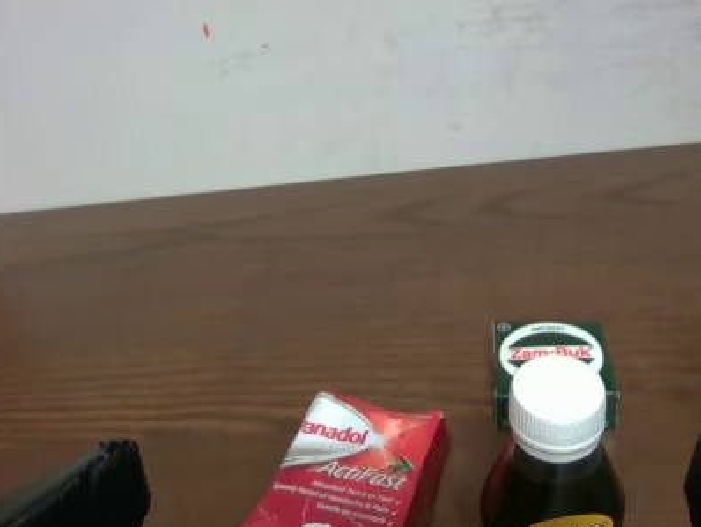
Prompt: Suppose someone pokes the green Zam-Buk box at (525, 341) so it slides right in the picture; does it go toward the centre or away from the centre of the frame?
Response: Away from the centre.

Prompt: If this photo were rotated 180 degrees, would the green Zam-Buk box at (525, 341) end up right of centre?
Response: No.

